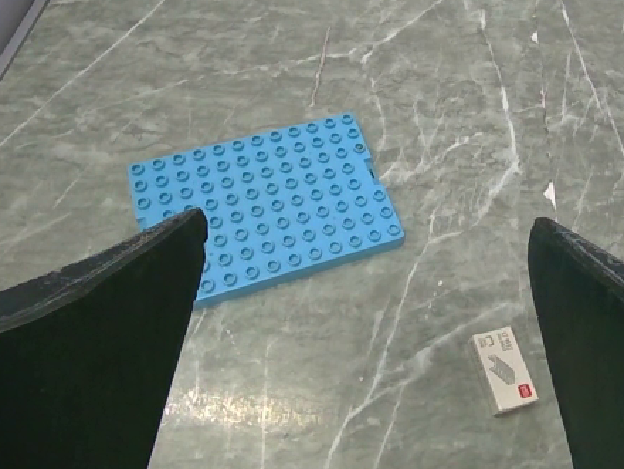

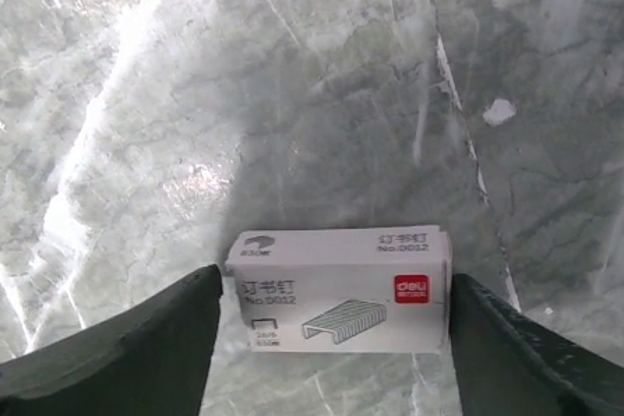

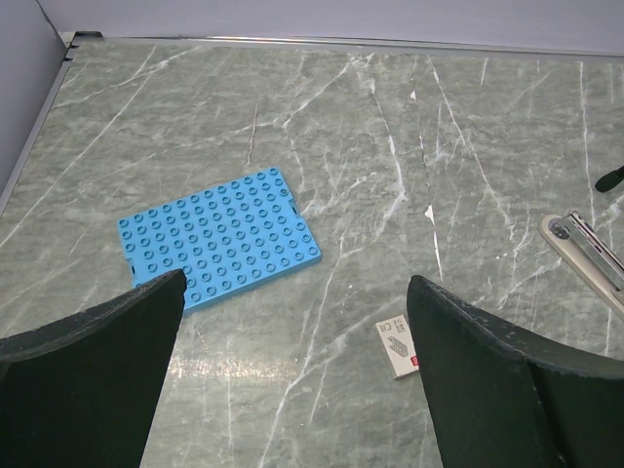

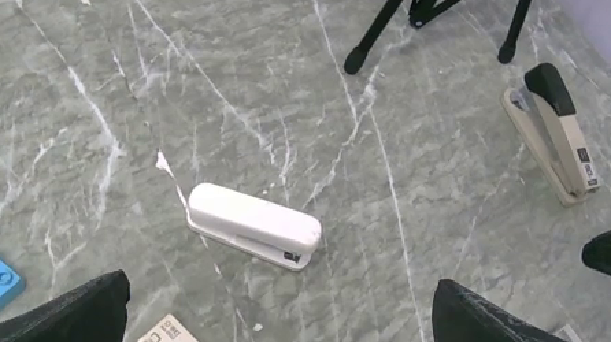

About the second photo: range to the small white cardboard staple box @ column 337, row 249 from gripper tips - 1.8 centimetres
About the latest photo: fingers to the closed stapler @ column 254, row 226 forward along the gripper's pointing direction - 17.4 centimetres
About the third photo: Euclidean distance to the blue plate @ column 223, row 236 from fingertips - 27.6 centimetres
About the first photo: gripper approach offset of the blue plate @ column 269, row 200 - 17.3 centimetres
